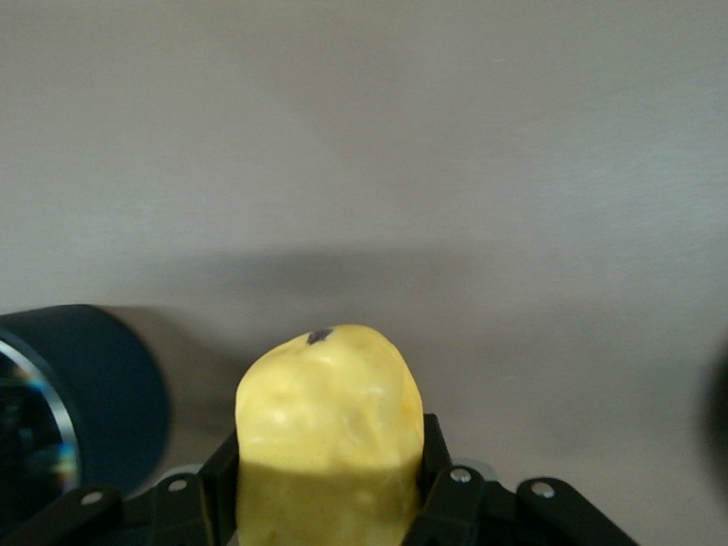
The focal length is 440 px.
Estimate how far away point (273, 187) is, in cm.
29.8
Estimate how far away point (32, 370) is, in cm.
24.4
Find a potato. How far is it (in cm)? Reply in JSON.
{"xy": [327, 437], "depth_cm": 11.6}
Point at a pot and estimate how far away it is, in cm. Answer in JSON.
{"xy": [85, 391], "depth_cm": 25.7}
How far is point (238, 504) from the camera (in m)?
0.125
